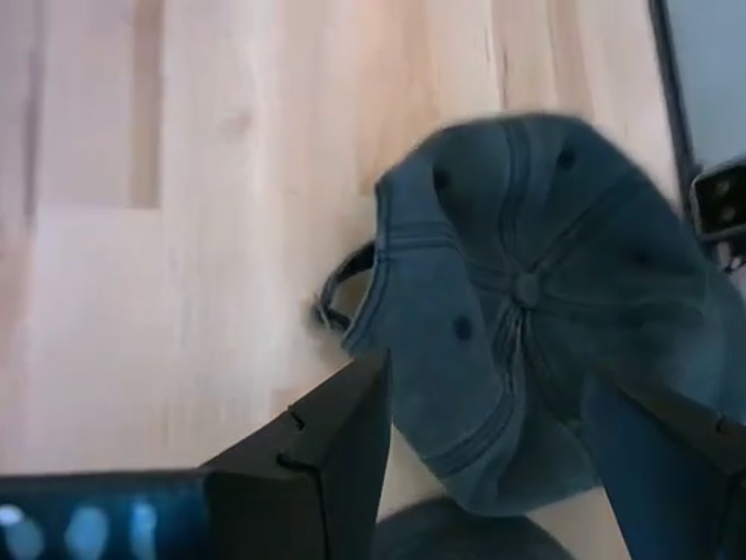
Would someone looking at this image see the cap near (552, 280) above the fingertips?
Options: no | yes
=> yes
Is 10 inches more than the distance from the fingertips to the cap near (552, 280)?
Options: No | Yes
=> Yes
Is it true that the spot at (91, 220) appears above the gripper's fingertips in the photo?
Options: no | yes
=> yes
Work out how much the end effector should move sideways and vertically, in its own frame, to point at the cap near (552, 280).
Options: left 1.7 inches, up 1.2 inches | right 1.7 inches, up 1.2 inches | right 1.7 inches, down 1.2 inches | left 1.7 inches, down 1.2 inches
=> right 1.7 inches, down 1.2 inches
